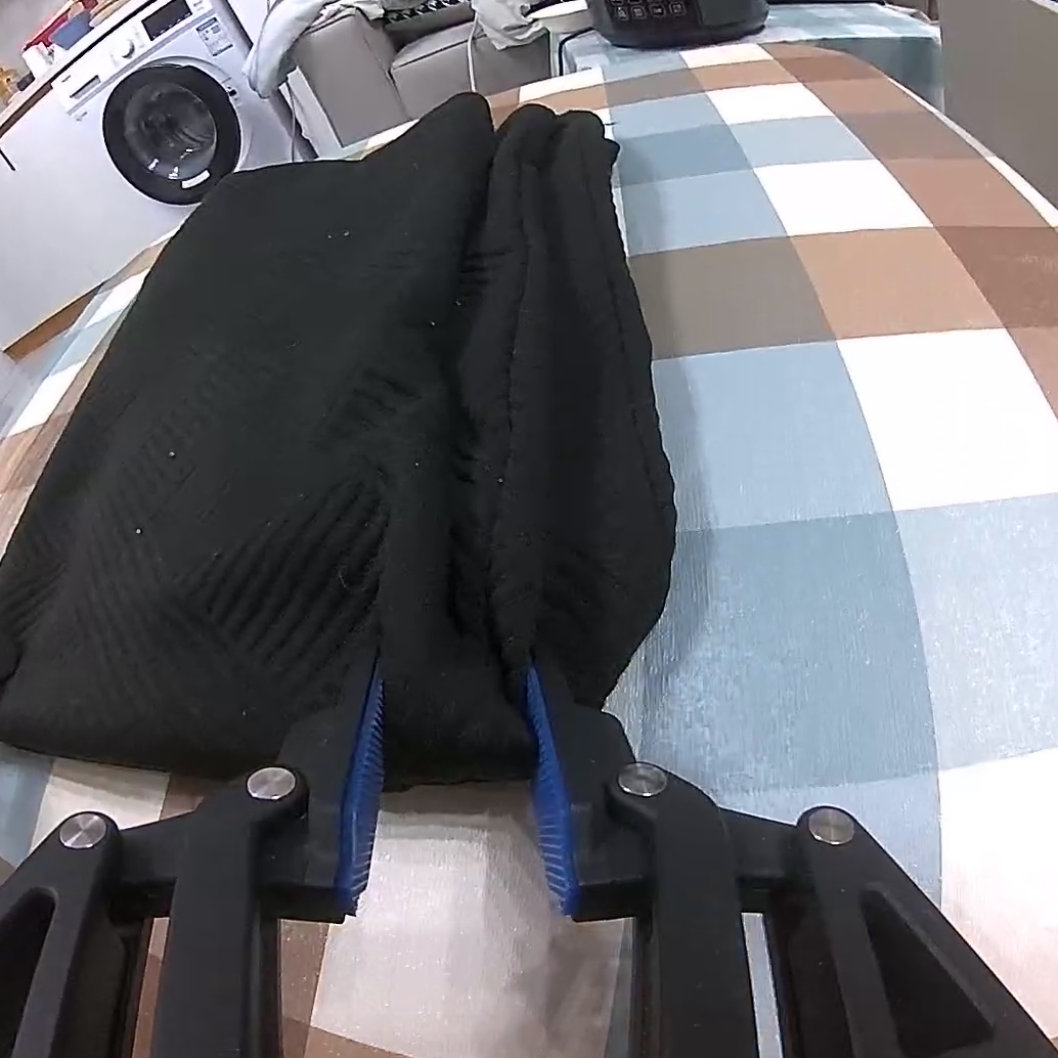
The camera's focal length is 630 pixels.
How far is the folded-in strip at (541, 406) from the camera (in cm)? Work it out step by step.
True size: about 6.2 cm
Edges: (460, 407), (654, 405)
Apparent size = sqrt((654 - 460)^2 + (407 - 405)^2) = 194 px
Depth = focal length * true size / apparent size = 630 * 6.2 / 194 = 20.1 cm
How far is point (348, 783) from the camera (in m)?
0.084
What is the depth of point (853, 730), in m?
0.124
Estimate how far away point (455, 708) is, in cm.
13.1
